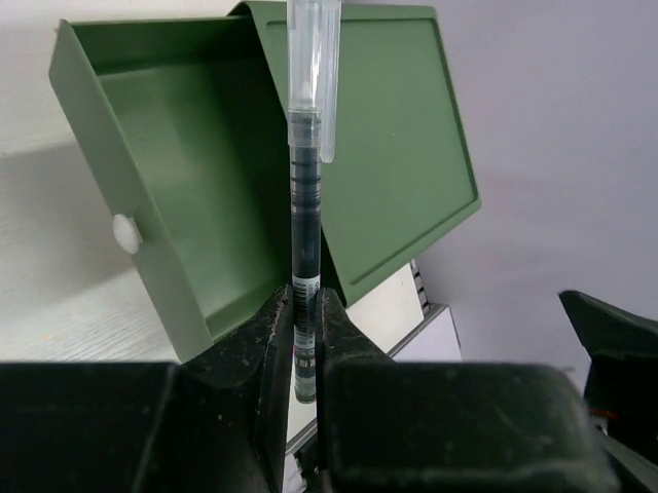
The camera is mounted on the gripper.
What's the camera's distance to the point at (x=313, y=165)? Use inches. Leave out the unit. 5.2
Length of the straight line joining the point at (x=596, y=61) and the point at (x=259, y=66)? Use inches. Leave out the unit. 16.7
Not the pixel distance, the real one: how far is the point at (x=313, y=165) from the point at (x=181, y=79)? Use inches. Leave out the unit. 7.0
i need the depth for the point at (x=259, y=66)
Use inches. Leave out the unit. 11.6
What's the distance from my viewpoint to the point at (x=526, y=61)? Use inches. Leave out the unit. 20.4
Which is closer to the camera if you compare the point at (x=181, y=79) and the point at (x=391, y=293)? point at (x=181, y=79)
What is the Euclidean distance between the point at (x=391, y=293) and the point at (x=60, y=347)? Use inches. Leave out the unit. 17.8
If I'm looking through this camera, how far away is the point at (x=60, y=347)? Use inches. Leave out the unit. 13.2
